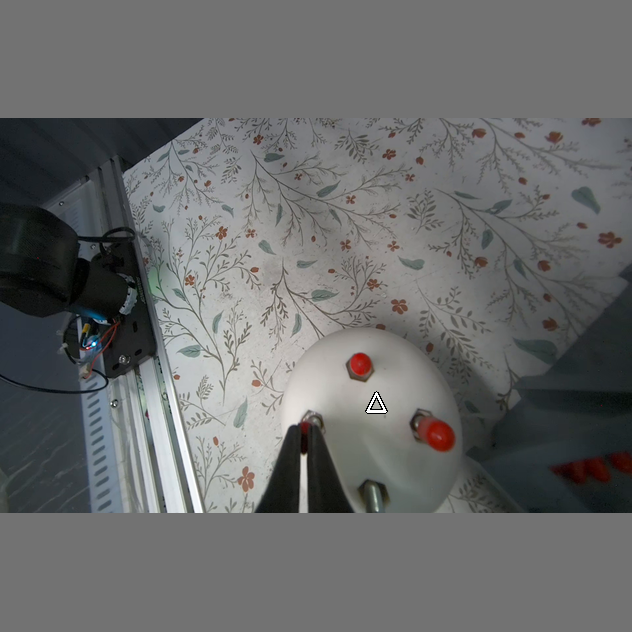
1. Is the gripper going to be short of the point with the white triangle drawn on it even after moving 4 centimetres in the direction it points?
No
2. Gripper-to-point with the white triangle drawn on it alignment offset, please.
Right by 3.4 centimetres; up by 0.0 centimetres
